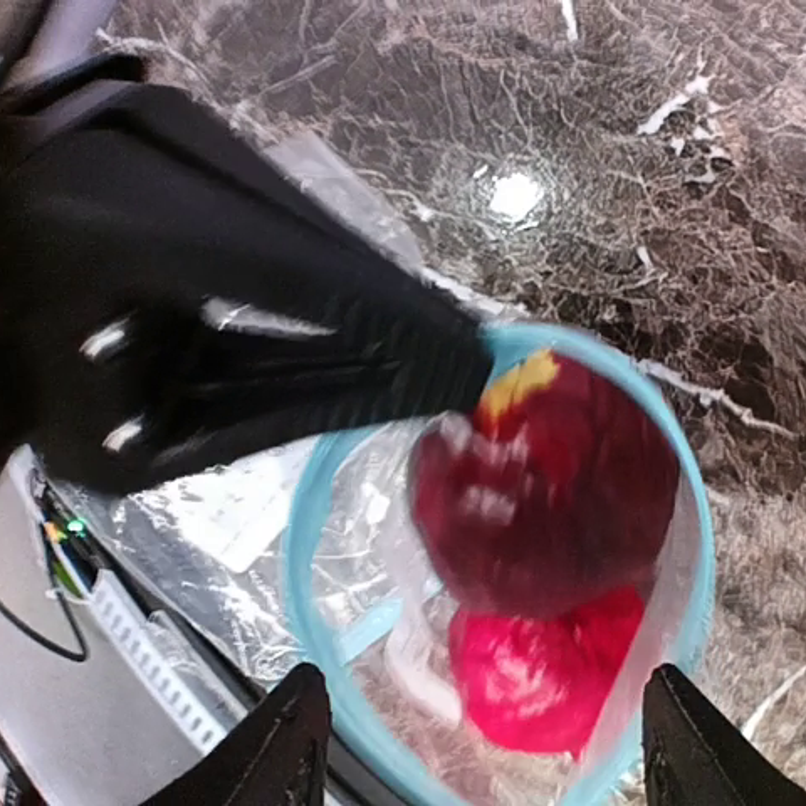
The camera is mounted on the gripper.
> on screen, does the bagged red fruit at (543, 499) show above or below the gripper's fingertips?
Above
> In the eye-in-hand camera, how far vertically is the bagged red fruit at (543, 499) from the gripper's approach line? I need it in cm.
Up: 2.1 cm
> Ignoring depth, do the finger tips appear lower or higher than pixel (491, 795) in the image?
Higher
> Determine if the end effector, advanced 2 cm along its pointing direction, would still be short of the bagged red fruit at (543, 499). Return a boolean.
True
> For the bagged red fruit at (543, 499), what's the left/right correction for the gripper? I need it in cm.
Right: 1.1 cm
